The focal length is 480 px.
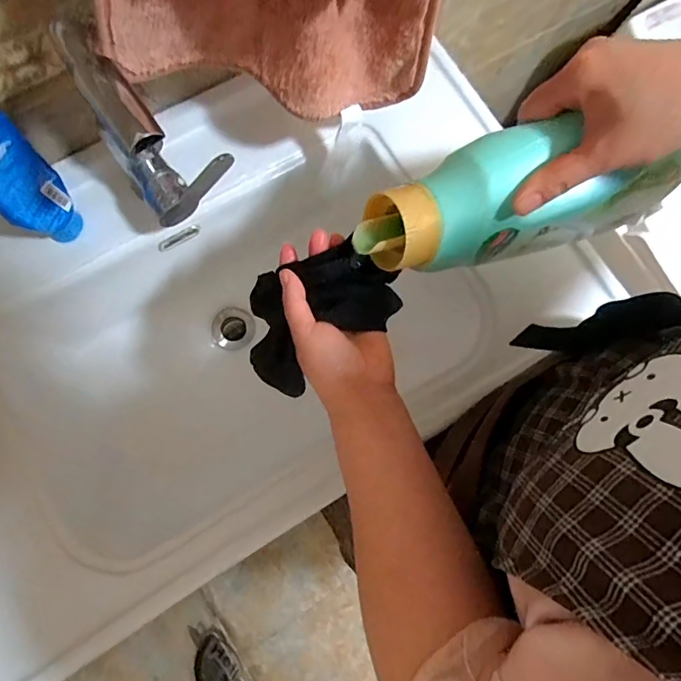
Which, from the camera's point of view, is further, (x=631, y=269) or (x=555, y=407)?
(x=631, y=269)

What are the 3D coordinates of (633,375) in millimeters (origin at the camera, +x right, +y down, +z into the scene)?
(146, 18, 243)

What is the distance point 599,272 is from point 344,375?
0.377 metres

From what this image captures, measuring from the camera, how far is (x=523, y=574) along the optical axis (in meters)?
0.210

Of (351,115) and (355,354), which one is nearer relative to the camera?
(355,354)

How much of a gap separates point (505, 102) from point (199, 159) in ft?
2.996

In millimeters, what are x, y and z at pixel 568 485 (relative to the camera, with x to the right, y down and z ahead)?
(103, 66, 217)

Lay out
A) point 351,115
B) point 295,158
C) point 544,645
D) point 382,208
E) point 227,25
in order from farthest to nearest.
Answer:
point 295,158, point 351,115, point 227,25, point 382,208, point 544,645

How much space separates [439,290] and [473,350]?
76mm

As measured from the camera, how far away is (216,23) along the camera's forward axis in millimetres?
427

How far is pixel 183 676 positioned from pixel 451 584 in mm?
798

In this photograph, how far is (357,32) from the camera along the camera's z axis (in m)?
0.470

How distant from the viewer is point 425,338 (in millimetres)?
527

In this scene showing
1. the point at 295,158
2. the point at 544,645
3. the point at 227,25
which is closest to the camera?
the point at 544,645

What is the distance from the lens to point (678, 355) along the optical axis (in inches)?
9.11

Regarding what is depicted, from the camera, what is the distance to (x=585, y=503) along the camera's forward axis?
0.204 m

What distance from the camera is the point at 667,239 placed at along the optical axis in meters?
1.327

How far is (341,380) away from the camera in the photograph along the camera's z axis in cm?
34.7

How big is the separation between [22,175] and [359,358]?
1.188 feet

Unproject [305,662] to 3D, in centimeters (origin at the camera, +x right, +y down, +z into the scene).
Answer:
(-8.8, 81.4, 115.5)

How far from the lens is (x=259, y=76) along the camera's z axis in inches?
18.20

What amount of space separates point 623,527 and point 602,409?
0.069m

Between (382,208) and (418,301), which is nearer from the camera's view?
(382,208)
